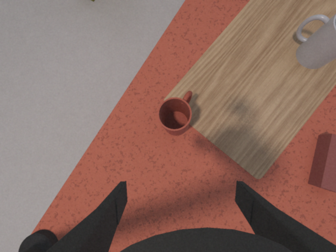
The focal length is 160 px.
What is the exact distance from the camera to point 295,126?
0.39 metres

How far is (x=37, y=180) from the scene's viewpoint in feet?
3.55

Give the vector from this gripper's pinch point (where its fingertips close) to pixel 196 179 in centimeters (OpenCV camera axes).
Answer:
(5.9, 7.9, 26.8)

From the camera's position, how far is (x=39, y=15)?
1277mm

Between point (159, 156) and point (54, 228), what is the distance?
0.32 m

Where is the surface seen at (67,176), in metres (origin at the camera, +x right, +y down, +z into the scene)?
(-0.671, 0.335, 1.068)

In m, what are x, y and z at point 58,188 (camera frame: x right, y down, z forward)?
(-0.723, 0.413, 1.061)

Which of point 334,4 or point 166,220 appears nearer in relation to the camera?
point 166,220

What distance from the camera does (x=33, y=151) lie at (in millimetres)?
1113

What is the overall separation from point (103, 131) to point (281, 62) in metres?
0.50

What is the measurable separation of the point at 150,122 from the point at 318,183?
0.40 metres

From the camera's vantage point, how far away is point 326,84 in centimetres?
39.8

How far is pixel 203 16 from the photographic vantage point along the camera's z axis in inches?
17.92

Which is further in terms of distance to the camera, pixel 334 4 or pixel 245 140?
pixel 334 4

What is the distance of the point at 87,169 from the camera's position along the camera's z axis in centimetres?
41.8

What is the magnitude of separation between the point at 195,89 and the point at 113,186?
1.072 ft

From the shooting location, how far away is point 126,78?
1.14m

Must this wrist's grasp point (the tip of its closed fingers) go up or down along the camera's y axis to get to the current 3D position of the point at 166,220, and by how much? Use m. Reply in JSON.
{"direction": "down", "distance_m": 0.175}

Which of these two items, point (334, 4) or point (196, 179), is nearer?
point (196, 179)

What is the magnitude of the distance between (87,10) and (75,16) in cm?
10.3

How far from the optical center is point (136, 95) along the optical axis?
0.44m

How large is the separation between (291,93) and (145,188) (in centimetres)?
43.6

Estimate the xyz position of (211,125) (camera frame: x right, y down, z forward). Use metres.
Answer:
(0.110, 0.001, 0.406)

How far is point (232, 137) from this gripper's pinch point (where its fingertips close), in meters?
0.31
